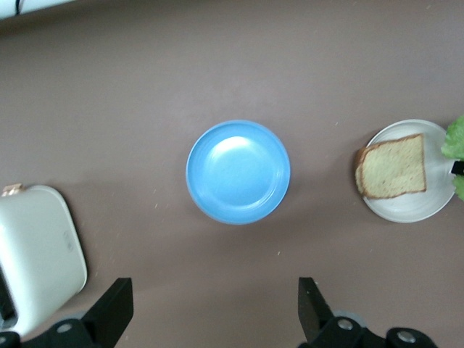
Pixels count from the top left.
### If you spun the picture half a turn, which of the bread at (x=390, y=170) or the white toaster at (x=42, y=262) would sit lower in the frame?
The bread

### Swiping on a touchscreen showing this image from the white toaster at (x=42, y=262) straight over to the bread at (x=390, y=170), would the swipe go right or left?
Right

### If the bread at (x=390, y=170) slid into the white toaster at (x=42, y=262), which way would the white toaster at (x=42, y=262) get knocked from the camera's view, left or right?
Left

